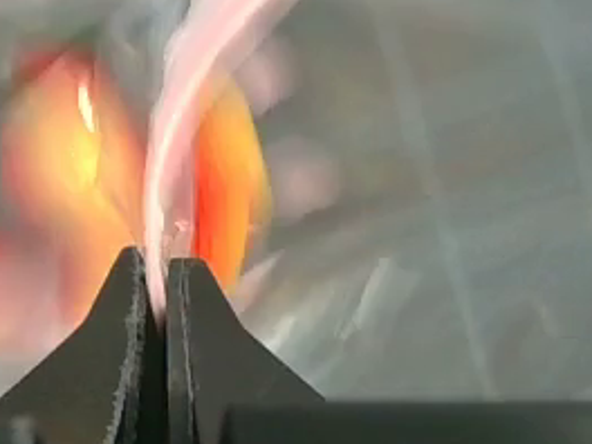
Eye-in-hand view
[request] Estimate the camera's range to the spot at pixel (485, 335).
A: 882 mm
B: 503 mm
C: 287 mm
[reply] B
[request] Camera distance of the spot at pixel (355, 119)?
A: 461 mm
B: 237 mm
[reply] A
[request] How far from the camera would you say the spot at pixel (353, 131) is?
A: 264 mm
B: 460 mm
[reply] B
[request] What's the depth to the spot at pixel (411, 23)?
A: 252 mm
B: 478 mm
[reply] B
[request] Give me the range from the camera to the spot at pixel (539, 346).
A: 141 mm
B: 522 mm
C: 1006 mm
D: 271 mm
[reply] B
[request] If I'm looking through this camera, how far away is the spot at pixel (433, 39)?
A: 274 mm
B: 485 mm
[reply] B
